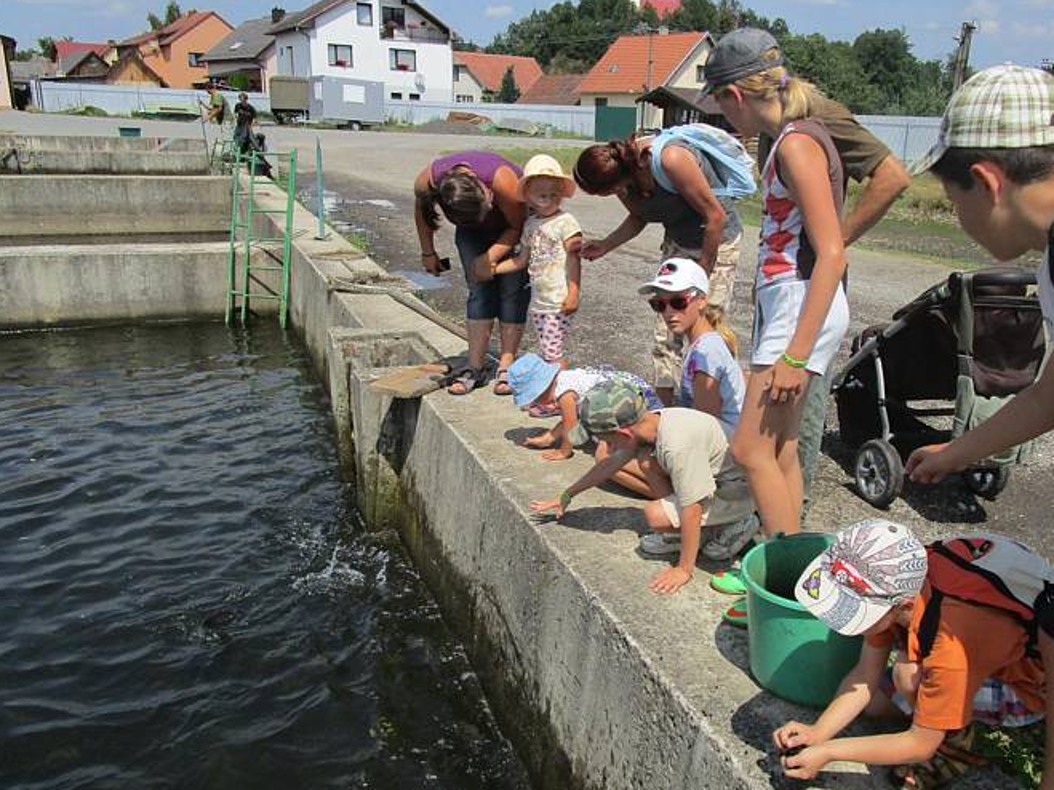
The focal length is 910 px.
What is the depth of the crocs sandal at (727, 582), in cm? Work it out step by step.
Opposite edges: (708, 582), (744, 582)
Actual span ≈ 13.1 cm
Span in the image = 744 - 708 = 36 px
Distance = focal length * actual span / span in the image = 910 * 13.1 / 36 = 331.1 cm
